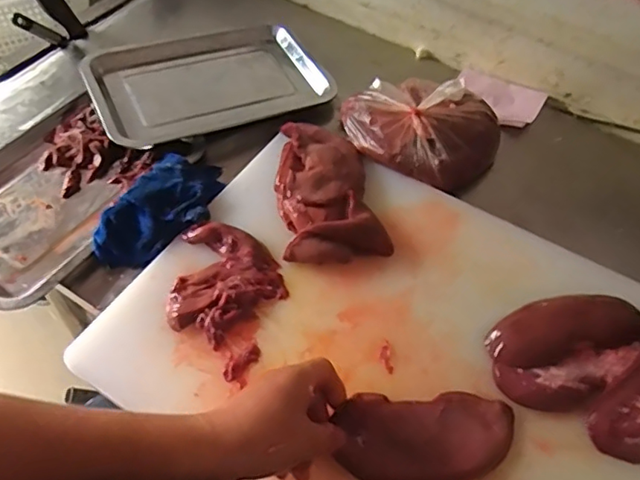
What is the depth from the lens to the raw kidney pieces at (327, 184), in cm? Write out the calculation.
Edges: (321, 127), (321, 264)
Actual size across the view ≈ 15.8 cm
Size in the image = 264 − 127 = 137 px
Focal length ≈ 550 px
Distance from the camera = focal length × actual size ÷ size in the image = 550 × 15.8 ÷ 137 = 63.4 cm
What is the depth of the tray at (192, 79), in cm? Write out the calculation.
Edges: (95, 110), (311, 57)
Actual size across the view ≈ 30.7 cm
Size in the image = √((311 − 95)² + (110 − 57)²) = 222 px
Distance from the camera = focal length × actual size ÷ size in the image = 550 × 30.7 ÷ 222 = 76.1 cm
